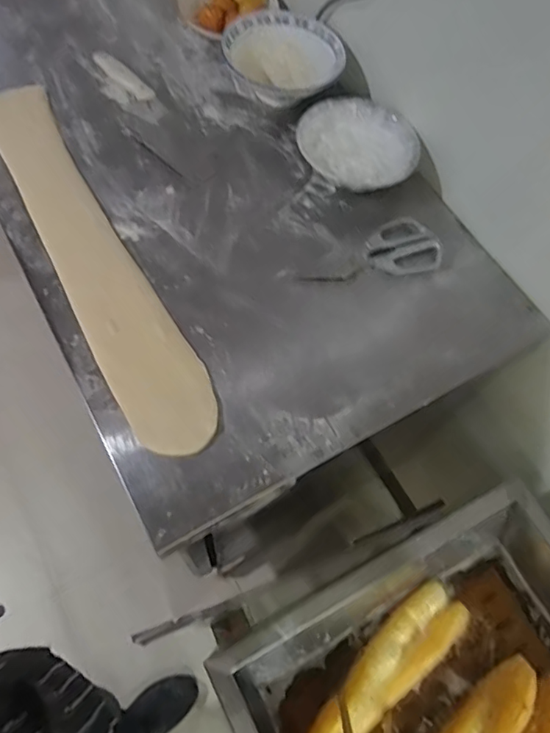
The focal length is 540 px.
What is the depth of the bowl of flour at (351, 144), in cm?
81.9
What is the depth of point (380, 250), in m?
0.755
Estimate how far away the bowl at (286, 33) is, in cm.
89.0
